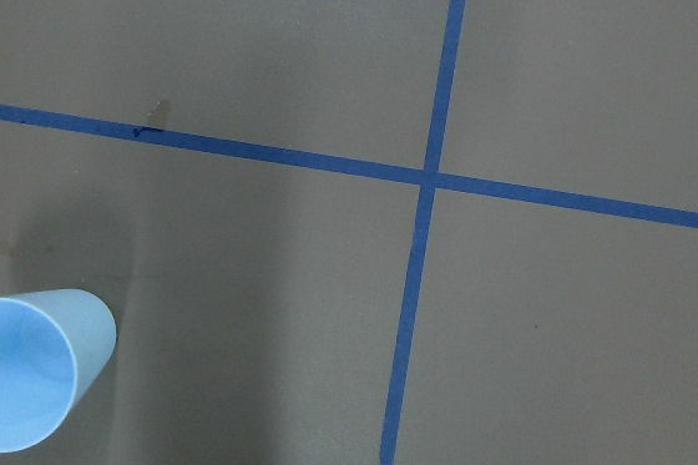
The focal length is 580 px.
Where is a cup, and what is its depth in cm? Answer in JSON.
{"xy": [21, 355], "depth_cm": 35.2}
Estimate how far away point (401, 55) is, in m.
0.377
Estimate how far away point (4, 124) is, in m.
0.370
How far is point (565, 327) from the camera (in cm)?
37.6
